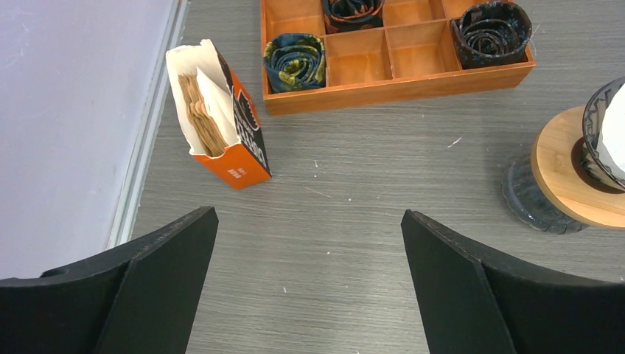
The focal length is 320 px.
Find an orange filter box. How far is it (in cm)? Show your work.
Location: (242, 166)
Endpoints: (197, 45), (238, 188)
Apparent size = sqrt((238 - 197)^2 + (188 - 45)^2) = 149 px
Actual size ≈ 17.3 cm
Distance from the camera = focal length * actual size / apparent size = 320 * 17.3 / 149 = 37.2 cm
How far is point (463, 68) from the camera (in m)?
0.403
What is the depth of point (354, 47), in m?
0.459
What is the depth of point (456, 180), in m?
0.406
